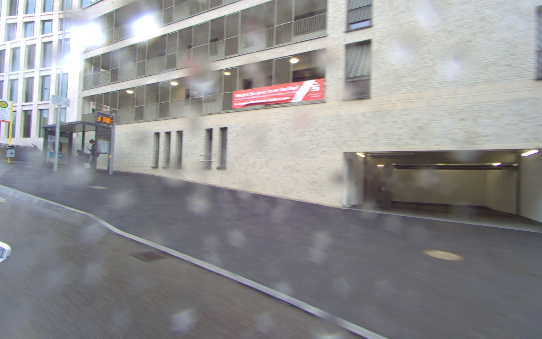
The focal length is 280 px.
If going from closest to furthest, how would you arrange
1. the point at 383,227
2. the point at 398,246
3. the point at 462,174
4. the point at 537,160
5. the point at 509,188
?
the point at 398,246
the point at 383,227
the point at 537,160
the point at 509,188
the point at 462,174

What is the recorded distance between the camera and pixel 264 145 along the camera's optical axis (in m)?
13.7

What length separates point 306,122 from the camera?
502 inches

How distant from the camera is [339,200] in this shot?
1187 centimetres

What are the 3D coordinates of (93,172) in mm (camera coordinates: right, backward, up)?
(-10124, -15779, 252)

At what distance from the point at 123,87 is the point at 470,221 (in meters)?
21.4

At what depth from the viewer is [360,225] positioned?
27.8 ft

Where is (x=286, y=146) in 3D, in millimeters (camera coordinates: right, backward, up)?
(676, -13169, 1401)

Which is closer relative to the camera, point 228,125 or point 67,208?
point 67,208

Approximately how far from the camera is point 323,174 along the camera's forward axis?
483 inches

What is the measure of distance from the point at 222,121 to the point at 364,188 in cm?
886

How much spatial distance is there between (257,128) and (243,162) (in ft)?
6.05

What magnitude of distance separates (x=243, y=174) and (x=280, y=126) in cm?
302

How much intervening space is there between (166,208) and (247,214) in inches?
96.6

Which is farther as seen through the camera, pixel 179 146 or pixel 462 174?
pixel 462 174

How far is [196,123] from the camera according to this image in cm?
1600

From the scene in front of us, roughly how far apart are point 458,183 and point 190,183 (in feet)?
62.4

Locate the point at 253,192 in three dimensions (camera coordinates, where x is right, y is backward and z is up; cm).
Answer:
(-95, -1395, -73)

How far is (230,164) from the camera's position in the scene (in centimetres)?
1470

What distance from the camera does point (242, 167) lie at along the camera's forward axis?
1431 cm

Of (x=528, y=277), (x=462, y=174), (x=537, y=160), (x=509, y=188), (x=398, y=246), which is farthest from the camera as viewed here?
(x=462, y=174)

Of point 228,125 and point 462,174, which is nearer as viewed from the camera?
point 228,125

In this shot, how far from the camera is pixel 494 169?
15.4 m
